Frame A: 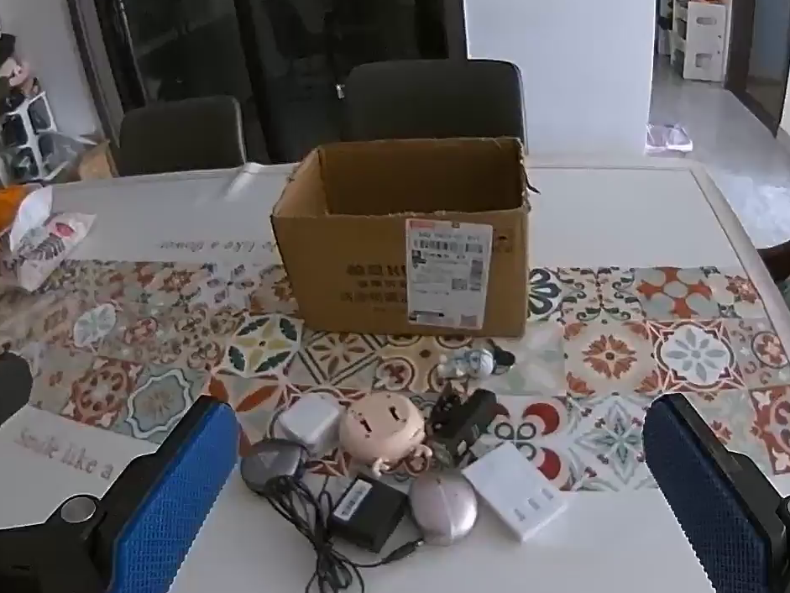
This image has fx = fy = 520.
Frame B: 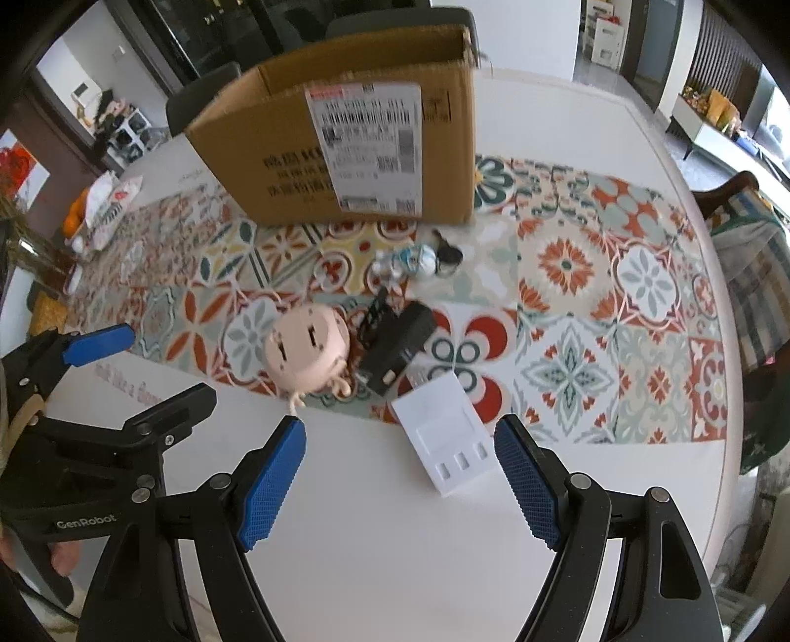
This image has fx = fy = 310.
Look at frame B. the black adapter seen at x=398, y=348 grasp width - 3 centimeters
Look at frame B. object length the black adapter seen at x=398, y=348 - 7 centimeters
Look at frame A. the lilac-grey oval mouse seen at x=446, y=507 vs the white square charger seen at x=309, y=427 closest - the lilac-grey oval mouse
